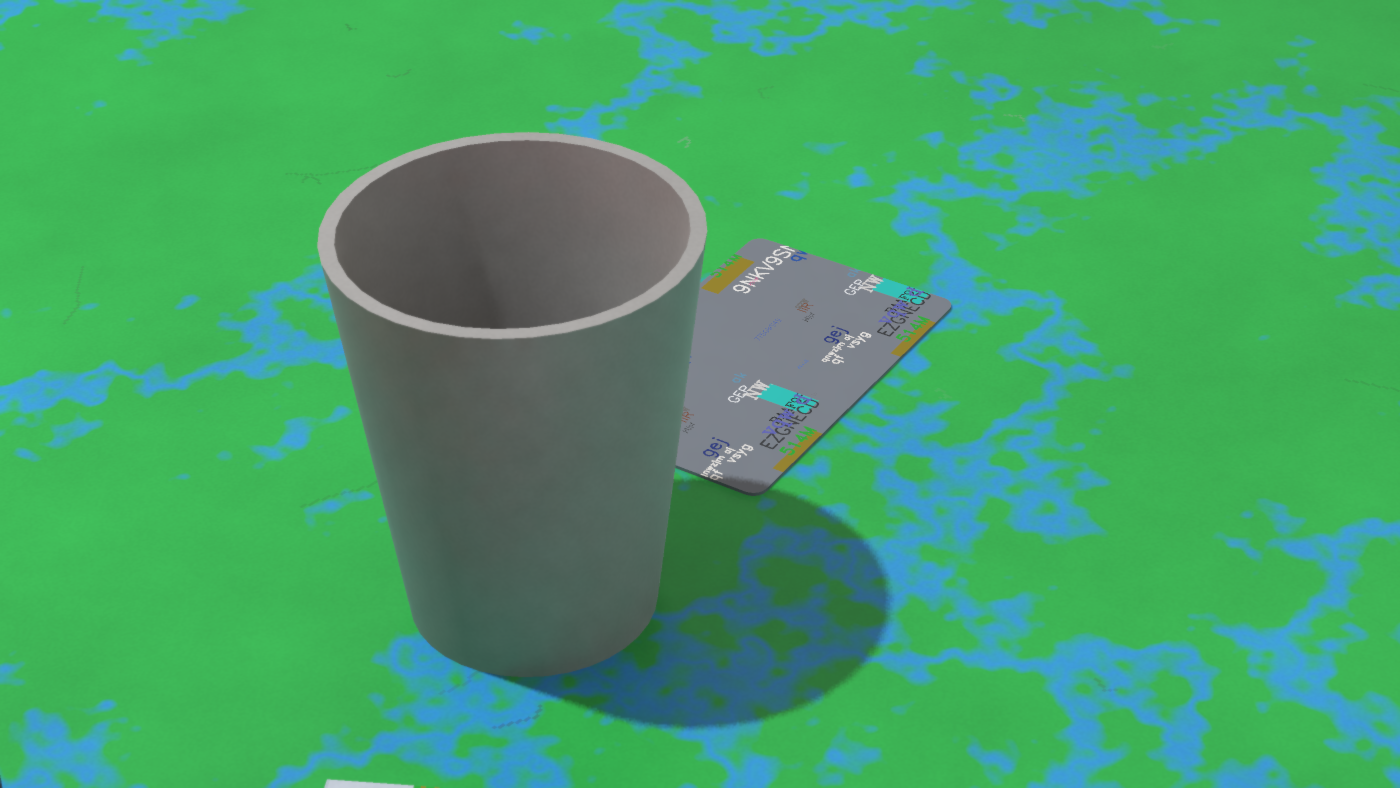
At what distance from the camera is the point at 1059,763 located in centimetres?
50.0

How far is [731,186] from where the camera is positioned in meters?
0.668

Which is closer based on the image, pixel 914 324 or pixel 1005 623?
pixel 1005 623

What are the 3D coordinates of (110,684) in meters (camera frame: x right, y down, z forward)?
(-0.112, 0.055, 0.521)

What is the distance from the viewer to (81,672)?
0.523m

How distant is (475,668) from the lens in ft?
1.715

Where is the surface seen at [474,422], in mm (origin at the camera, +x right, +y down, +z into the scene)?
(-39, 5, 477)

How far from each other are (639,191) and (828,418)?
95mm

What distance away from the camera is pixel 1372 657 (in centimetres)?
52.3

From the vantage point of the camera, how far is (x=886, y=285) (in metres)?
0.630

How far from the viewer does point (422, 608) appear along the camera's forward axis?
52.2 cm

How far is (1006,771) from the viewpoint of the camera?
498mm

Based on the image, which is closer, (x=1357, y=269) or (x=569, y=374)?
(x=569, y=374)

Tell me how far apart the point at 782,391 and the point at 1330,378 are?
12.0 cm

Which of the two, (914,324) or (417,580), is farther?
(914,324)

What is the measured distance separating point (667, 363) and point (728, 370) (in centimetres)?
11.6

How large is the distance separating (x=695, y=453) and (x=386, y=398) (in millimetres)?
109
